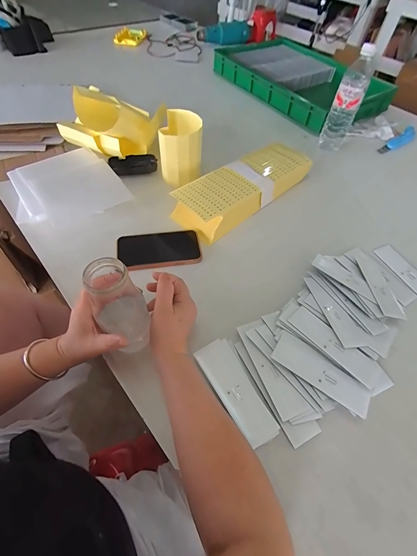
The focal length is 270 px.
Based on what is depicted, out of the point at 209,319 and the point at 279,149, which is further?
the point at 279,149

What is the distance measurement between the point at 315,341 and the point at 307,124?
69.9 cm

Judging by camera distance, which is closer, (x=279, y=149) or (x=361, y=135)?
(x=279, y=149)

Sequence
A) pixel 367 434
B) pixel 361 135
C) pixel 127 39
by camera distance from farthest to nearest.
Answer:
pixel 127 39 > pixel 361 135 > pixel 367 434

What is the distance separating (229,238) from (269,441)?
34.8 centimetres

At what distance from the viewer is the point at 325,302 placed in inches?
17.25

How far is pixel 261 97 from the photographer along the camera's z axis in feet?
2.944

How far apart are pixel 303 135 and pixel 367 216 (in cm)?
31.2

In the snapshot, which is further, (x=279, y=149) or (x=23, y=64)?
(x=23, y=64)

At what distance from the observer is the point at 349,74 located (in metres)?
0.626

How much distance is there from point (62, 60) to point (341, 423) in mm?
1537

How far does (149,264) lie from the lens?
472 millimetres

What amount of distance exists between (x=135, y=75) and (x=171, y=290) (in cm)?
128.9

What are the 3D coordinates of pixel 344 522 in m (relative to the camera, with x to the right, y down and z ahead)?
(0.151, 0.270, 0.296)

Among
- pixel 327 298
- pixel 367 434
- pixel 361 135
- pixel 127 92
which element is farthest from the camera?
pixel 127 92

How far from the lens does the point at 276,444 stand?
0.329 meters

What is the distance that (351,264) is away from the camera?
49.8 centimetres

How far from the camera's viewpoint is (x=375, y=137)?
0.791m

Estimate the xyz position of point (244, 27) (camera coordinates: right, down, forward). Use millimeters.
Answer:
(158, -1091, 1167)

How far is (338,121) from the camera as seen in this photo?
68.5 cm

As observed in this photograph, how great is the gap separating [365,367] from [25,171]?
730 mm

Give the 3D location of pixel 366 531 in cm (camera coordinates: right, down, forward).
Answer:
(17.4, 27.9, 29.5)

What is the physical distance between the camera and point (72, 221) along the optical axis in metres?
0.519
